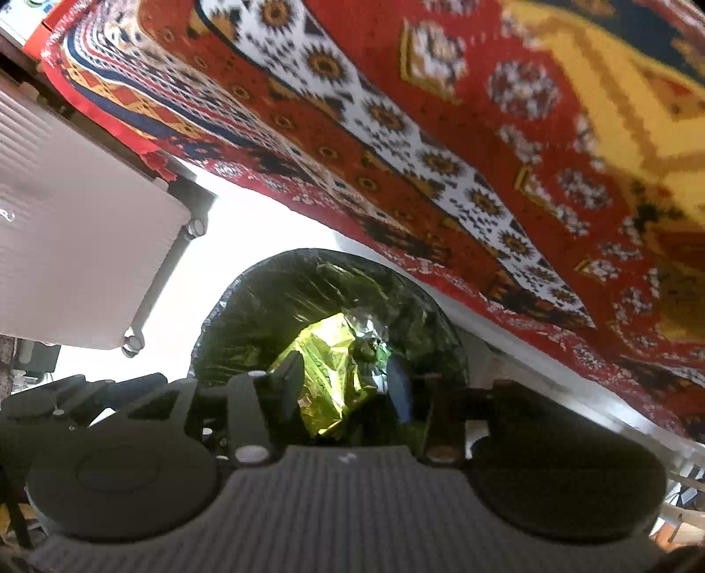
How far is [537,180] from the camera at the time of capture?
7.6 centimetres

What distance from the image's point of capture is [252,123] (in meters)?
0.150

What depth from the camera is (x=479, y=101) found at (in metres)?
0.064

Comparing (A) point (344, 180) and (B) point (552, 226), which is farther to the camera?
(A) point (344, 180)

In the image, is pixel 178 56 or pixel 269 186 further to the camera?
pixel 269 186

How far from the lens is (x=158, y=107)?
0.184 meters

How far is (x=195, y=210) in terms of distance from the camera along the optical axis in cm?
85.7

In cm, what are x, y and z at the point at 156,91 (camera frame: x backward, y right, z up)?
(-15.9, -12.4, 12.1)

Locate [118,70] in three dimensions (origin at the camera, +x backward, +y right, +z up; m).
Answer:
(-0.141, -0.151, 0.138)

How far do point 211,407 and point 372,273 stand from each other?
0.870 ft

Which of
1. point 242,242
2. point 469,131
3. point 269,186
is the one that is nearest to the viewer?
point 469,131

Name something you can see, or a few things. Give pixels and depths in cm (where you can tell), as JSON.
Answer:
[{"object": "red patterned rug", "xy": [441, 132], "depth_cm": 8.3}, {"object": "crumpled gold foil wrapper", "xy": [335, 353]}, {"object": "black bag", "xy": [309, 273], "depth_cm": 36.5}]

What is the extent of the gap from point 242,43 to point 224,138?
0.399 ft

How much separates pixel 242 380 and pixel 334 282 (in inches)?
11.51

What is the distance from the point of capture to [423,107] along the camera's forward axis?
0.077 meters

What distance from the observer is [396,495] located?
0.045 meters

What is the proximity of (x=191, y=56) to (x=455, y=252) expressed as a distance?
0.526 ft

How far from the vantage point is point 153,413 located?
7.0cm
